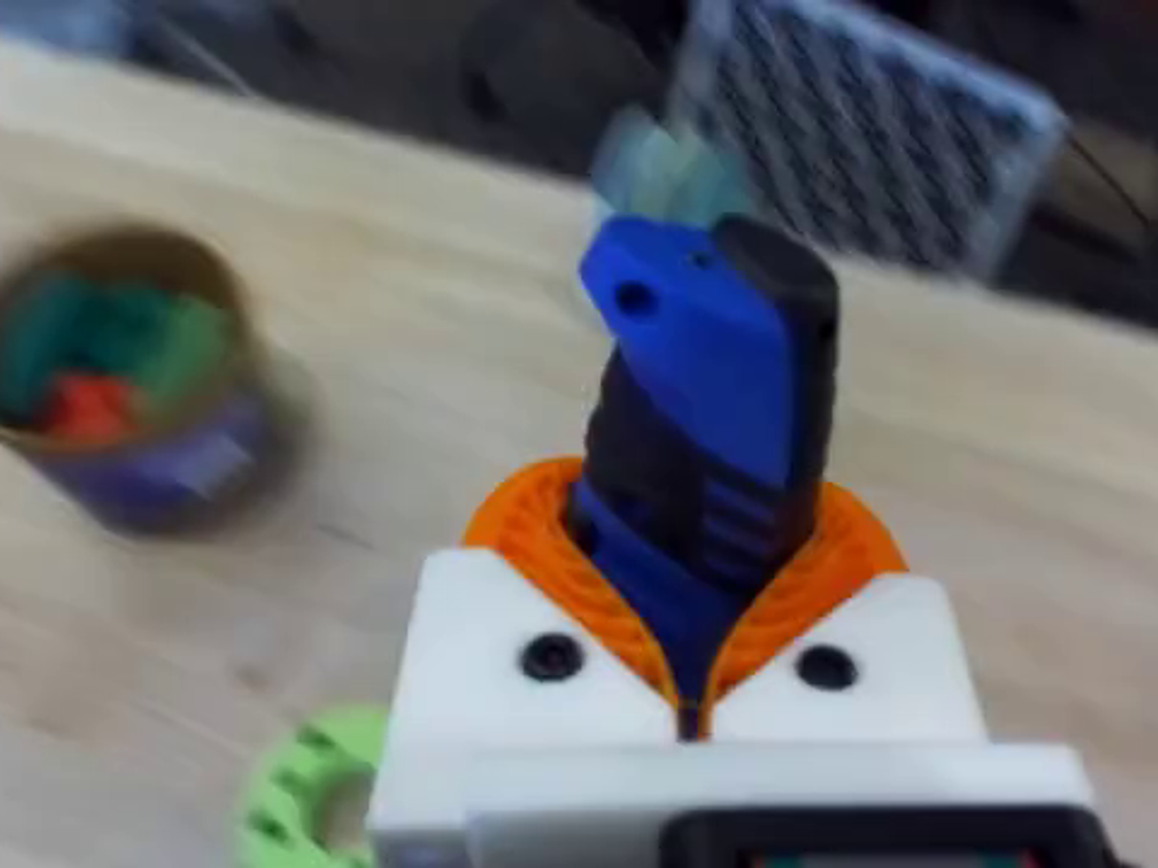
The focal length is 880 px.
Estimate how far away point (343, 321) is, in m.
0.572
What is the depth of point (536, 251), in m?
0.625
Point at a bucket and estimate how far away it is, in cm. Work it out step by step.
Position in the image: (158, 481)
Edges: (60, 241), (168, 530)
Apparent span = √((168 − 60)² + (530 − 241)²) = 309 px
Real span ≈ 16.3 cm
Depth = focal length × real span ÷ apparent span = 880 × 16.3 ÷ 309 = 46.4 cm
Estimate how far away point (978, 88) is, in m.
1.367
